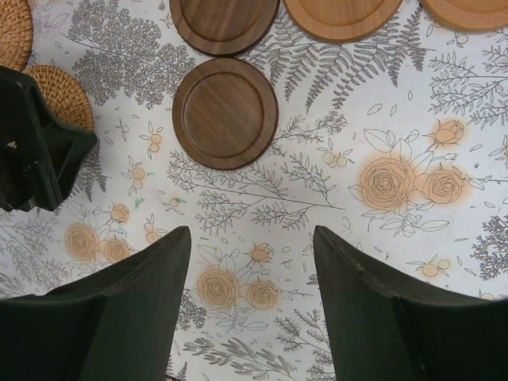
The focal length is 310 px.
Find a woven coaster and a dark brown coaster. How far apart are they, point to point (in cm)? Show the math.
Woven coaster: at (17, 29), depth ~ 28.4 cm
Dark brown coaster: at (225, 105), depth ~ 25.3 cm
Gap across the image ~ 20.9 cm
Depth gap = 28.4 - 25.3 = 3.1 cm
Distance = sqrt(gap across the image**2 + depth gap**2) = sqrt(20.9**2 + 3.1**2) = 21.1 cm
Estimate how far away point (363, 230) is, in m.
0.251
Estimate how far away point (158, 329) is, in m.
0.101
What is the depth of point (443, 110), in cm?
22.5
